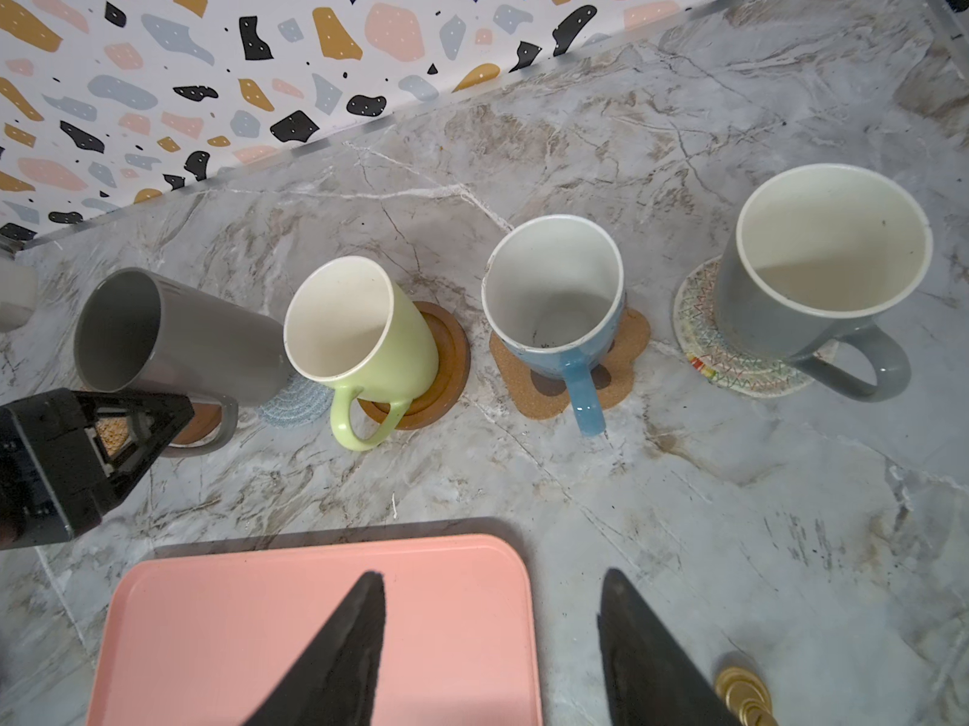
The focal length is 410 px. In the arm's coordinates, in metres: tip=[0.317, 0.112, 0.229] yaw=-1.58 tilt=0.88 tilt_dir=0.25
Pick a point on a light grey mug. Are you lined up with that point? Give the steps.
Light grey mug: at (829, 255)
Going straight down, the gripper lands at: (577, 550)
Gap right in the image ≈ 0.168 m
Gap up in the image ≈ 0.155 m
Image right, in the arm's axes = (cos(yaw), sin(yaw)) = (cos(-1.58), sin(-1.58)) = (-0.009, -1.000)
Image up, in the arm's axes = (-sin(yaw), cos(yaw)) = (1.000, -0.009)
Move = gap right × image right + gap up × image up = 0.168 × (-0.009, -1.000) + 0.155 × (1.000, -0.009) = (0.153, -0.169) m
Target = tip + move = (0.317, 0.112) + (0.153, -0.169) = (0.470, -0.057) m
Length of the move = √(0.153² + (-0.169)²) = 0.228 m
Lined up (within 0.02 m)? 0.228 ≥ 0.02, so no
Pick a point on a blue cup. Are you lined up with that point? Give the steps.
Blue cup: at (555, 278)
Going straight down, the gripper lands at: (577, 550)
Gap right in the image ≈ 0.004 m
Gap up in the image ≈ 0.169 m
Image right, in the arm's axes = (cos(yaw), sin(yaw)) = (cos(-1.58), sin(-1.58)) = (-0.009, -1.000)
Image up, in the arm's axes = (-sin(yaw), cos(yaw)) = (1.000, -0.009)
Move = gap right × image right + gap up × image up = 0.004 × (-0.009, -1.000) + 0.169 × (1.000, -0.009) = (0.169, -0.006) m
Target = tip + move = (0.317, 0.112) + (0.169, -0.006) = (0.486, 0.106) m
Length of the move = √(0.169² + (-0.006)²) = 0.169 m
Lined up (within 0.02 m)? 0.169 ≥ 0.02, so no
